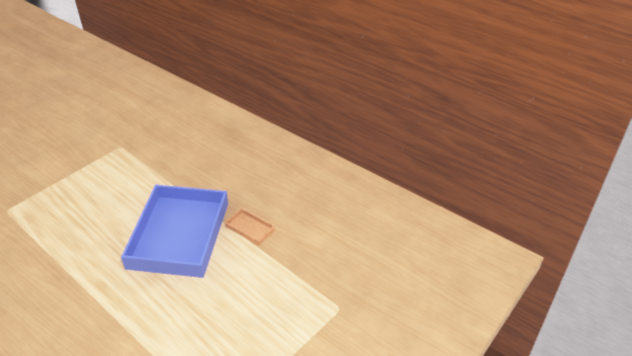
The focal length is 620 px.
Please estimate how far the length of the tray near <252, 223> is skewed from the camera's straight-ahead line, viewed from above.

approx. 55°

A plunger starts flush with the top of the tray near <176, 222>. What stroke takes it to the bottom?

approx. 2.5 cm

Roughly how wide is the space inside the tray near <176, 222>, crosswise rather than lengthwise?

approx. 11.5 cm

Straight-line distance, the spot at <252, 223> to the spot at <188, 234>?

approx. 10.4 cm

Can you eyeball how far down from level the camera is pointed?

approx. 42°

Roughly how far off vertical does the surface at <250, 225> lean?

approx. 90°

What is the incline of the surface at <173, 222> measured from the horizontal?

approx. 0°

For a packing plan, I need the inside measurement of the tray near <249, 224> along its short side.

approx. 3.7 cm

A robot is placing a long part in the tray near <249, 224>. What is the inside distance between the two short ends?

approx. 6.7 cm

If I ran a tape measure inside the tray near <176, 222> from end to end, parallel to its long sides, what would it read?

approx. 15.2 cm

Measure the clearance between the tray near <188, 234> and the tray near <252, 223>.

approx. 0.7 cm

